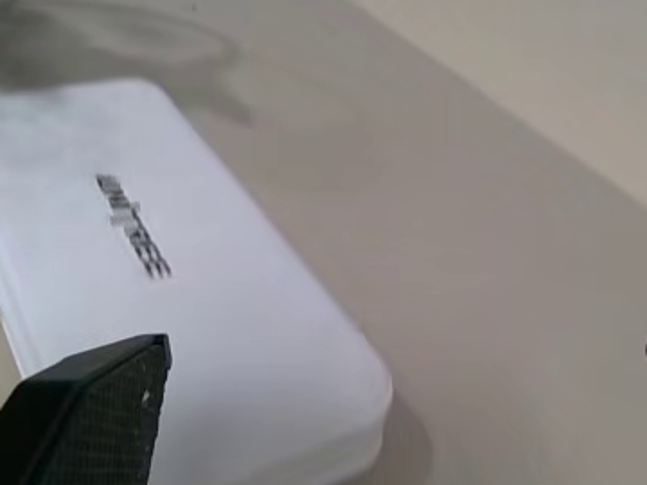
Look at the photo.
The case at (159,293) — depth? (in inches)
7.9 inches

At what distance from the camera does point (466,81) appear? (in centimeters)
40.8 centimeters

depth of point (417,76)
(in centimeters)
40.6 centimeters

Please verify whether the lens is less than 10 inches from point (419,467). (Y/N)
Y

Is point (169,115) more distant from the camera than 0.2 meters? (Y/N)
Y

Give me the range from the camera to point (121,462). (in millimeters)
81 millimeters

